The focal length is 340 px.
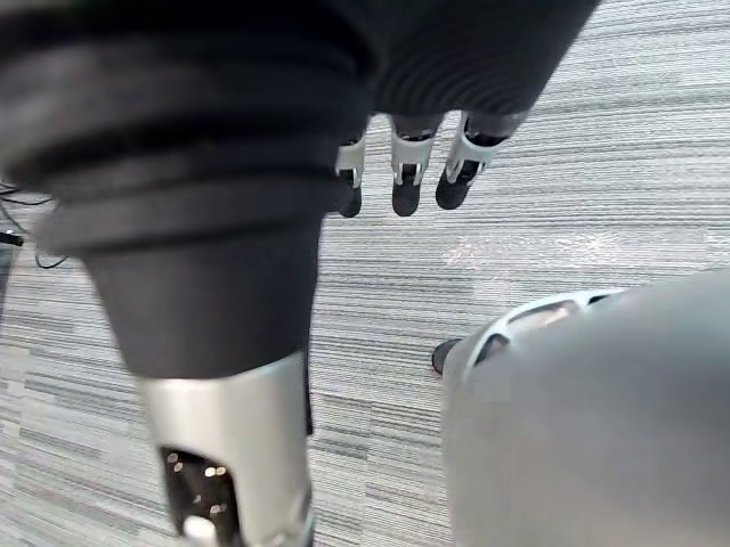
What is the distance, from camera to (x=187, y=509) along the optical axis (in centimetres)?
5.9

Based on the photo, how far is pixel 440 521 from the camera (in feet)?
1.771

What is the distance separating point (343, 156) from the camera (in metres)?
0.135

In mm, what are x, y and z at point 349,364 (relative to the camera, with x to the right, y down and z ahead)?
(-11, 144, 634)

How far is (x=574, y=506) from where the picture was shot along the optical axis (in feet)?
0.390

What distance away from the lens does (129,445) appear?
788mm

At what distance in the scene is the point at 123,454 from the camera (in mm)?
789

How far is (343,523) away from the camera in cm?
59.1

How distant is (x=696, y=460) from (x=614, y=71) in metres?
0.682

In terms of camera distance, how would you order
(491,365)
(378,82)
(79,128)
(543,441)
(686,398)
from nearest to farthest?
1. (79,128)
2. (378,82)
3. (686,398)
4. (543,441)
5. (491,365)

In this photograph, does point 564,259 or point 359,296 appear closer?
point 564,259

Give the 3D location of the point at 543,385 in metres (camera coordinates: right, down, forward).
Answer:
(0.079, 0.042, 0.145)

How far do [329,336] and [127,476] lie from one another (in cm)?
58.6

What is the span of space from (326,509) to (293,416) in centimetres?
65.6

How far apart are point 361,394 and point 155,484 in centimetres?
51.7

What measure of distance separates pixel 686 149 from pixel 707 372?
592 millimetres

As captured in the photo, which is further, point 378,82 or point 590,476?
point 590,476

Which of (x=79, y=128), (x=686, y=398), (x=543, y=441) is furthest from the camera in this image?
(x=543, y=441)

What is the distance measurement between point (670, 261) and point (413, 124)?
22.13 inches

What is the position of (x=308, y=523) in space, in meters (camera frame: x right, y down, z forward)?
(-0.010, 0.049, 0.071)

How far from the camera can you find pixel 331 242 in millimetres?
686

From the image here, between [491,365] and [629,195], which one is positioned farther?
[629,195]

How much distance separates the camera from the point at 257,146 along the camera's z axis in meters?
0.049
